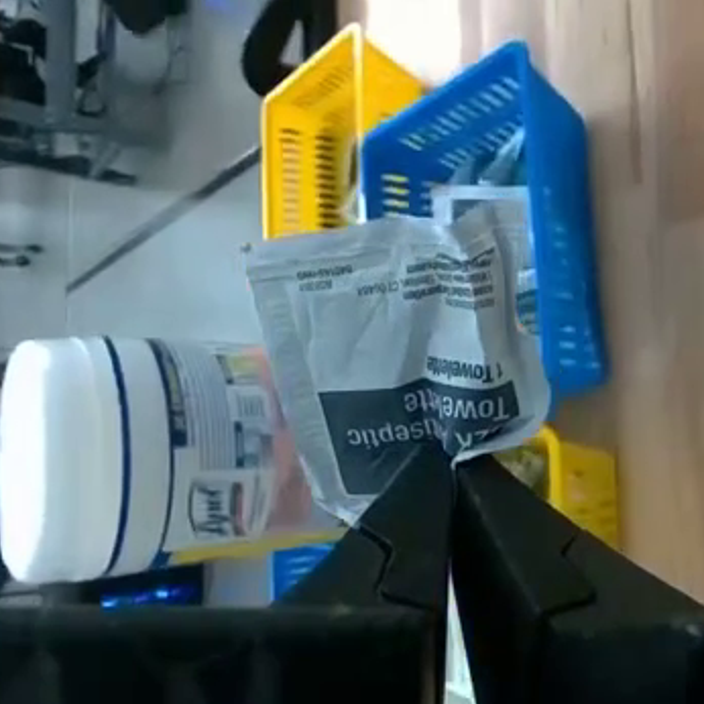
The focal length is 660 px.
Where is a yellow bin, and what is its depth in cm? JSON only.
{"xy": [340, 100], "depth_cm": 42.8}
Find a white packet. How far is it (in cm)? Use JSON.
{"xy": [403, 355], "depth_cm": 9.8}
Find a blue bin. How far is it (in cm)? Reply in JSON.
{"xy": [499, 100], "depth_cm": 30.1}
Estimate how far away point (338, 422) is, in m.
0.10
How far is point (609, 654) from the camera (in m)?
0.05
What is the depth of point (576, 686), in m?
0.06
